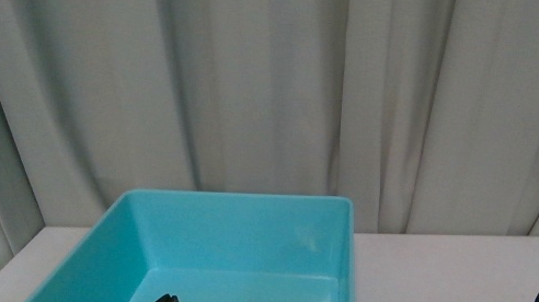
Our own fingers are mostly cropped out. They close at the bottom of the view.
- fingertips—the turquoise bin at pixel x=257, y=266 distance? A rough figure will do.
- Approximately 40 centimetres.
